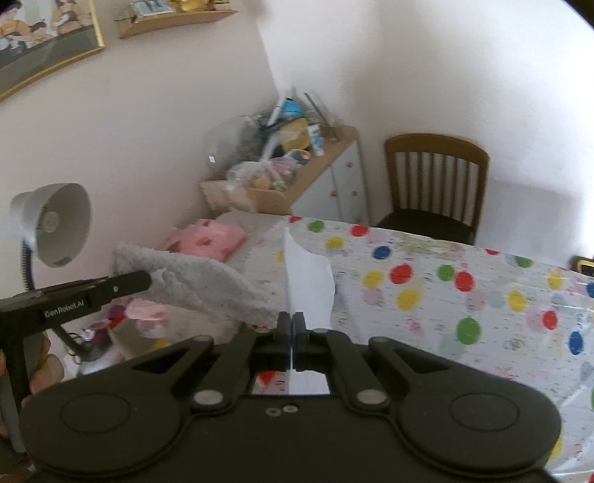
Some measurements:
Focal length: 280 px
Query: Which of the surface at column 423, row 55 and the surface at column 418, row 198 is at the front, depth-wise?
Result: the surface at column 423, row 55
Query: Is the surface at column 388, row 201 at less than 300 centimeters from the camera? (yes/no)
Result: yes
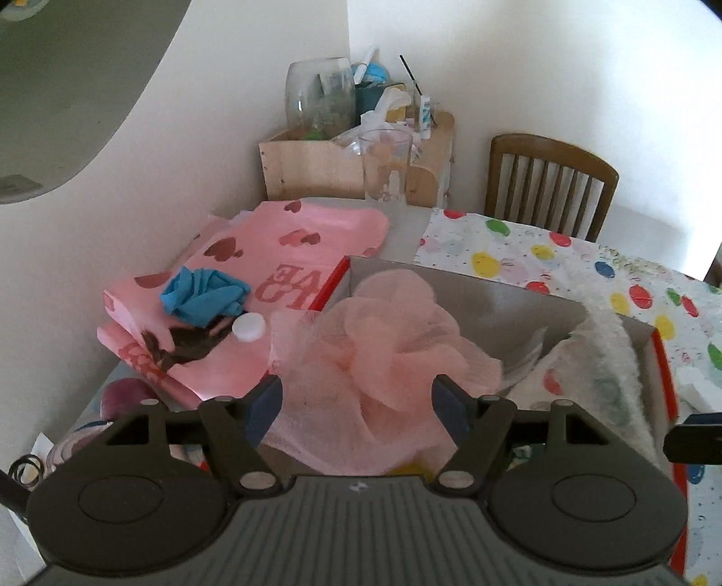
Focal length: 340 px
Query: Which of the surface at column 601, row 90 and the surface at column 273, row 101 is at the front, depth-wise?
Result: the surface at column 273, row 101
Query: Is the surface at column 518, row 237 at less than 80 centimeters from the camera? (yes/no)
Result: yes
